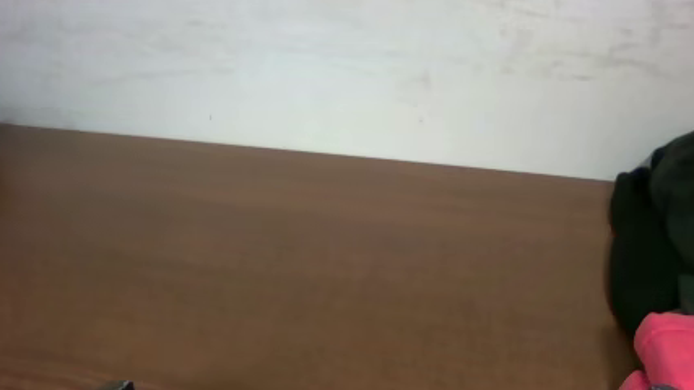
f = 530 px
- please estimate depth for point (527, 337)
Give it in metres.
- 0.351 m.
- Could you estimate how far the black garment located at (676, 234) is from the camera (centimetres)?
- 42.6 cm.
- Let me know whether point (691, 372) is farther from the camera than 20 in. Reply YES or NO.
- NO.
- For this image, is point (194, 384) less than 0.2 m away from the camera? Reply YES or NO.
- NO.
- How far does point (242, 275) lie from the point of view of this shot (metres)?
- 0.428 m.
